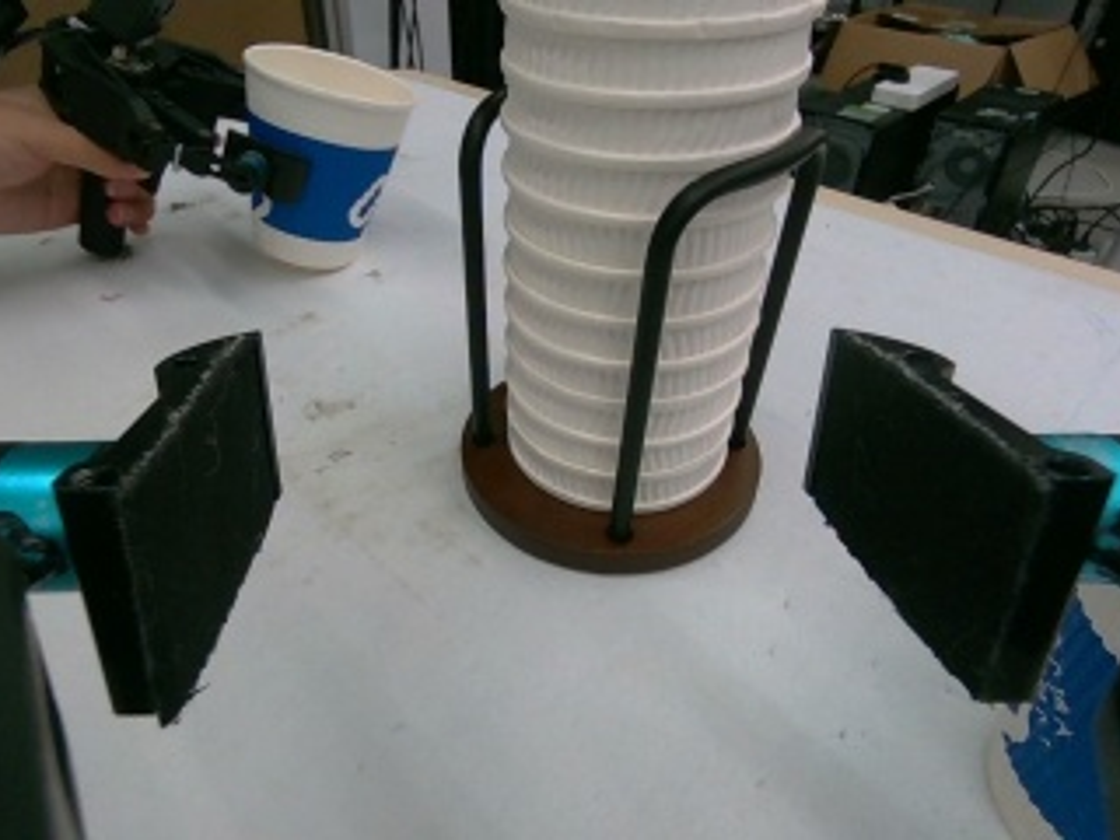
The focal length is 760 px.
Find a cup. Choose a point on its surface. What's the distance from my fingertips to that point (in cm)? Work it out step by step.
Where the fingertips would meet: pixel (543, 463), depth: about 11.2 cm
Cup: pixel (330, 106), depth: about 34.9 cm
Ahead = object depth - fingertip depth = 34.9 - 11.2 = 23.7 cm
Right of the fingertips: about -7.9 cm
Down from the fingertips: about -15.0 cm
Distance = sqrt(ahead^2 + right^2 + down^2) = sqrt(23.7^2 + (-7.9)^2 + (-15.0)^2) = 29.1 cm
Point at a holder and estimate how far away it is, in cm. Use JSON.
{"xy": [589, 540], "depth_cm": 24.0}
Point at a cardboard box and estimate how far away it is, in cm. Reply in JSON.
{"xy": [999, 50], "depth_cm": 204.8}
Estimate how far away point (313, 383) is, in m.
0.329
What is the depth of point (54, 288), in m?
0.405
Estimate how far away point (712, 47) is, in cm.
16.2
